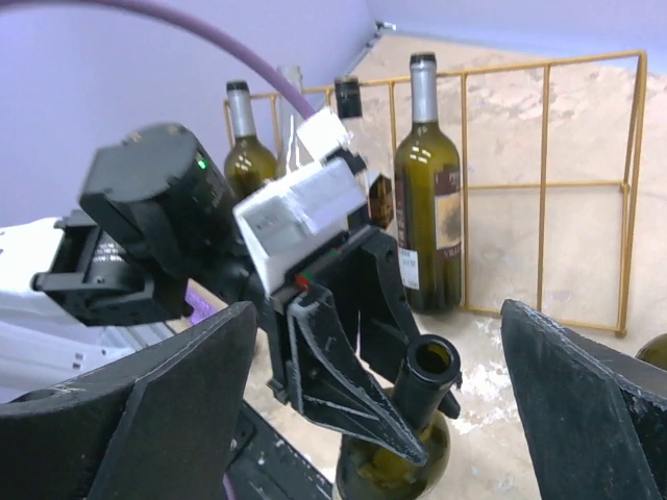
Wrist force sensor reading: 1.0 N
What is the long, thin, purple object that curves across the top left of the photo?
It is a cable or tube.
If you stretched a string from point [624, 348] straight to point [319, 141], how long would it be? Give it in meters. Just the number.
0.426
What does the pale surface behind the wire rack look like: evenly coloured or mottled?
Mottled, with uneven patches
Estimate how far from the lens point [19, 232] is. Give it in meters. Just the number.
0.329
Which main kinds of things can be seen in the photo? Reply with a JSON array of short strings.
["robot arm", "gripper", "bottles", "wire rack", "purple cable"]
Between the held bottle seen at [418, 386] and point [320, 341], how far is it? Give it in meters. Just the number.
0.058
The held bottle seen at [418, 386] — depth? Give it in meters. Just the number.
0.234
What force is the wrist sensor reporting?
1.0 N
